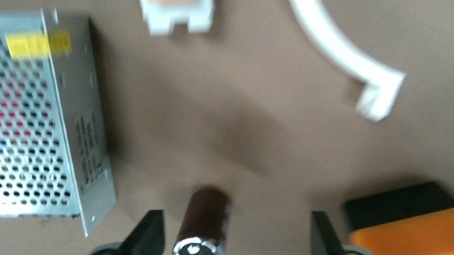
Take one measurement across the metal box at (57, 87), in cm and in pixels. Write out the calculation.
Physical size: about 11.1 cm
Endpoints: (57, 13), (57, 216)
Apparent size = 216 - 13 = 203 px
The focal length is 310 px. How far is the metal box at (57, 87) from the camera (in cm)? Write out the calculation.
Distance from the camera = focal length * physical size / apparent size = 310 * 11.1 / 203 = 17.0 cm
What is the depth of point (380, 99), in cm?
16.5
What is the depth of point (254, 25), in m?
0.177
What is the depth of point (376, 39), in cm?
17.7
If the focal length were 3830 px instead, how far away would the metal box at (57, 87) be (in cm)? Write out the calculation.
Distance from the camera = focal length * physical size / apparent size = 3830 * 11.1 / 203 = 209.4 cm
